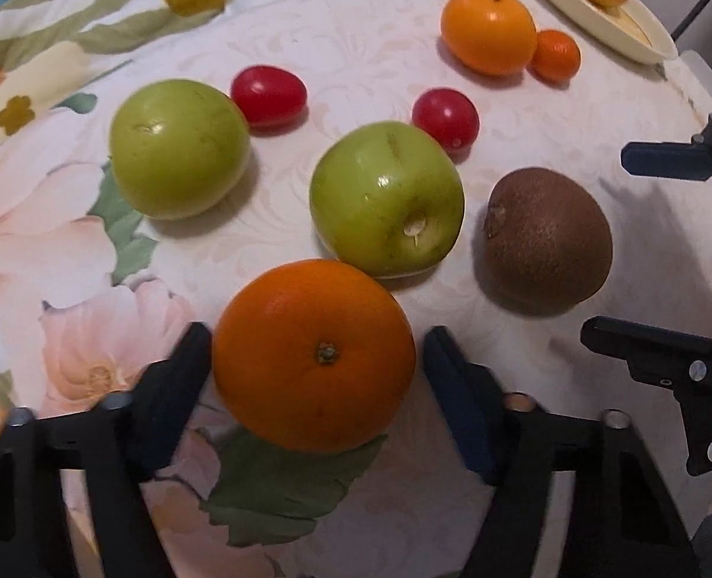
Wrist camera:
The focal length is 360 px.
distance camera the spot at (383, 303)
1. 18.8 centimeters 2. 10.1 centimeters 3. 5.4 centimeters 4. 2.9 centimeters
2. 10.1 centimeters
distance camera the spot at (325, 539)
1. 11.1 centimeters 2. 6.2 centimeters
1. 11.1 centimeters
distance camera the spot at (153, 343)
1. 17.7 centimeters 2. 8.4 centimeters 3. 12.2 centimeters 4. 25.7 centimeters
3. 12.2 centimeters
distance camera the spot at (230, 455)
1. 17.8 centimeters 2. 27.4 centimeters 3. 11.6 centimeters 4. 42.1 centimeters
3. 11.6 centimeters
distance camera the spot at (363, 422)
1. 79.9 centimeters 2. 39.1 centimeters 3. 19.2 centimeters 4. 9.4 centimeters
4. 9.4 centimeters
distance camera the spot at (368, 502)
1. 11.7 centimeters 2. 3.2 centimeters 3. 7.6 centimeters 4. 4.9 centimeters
1. 11.7 centimeters
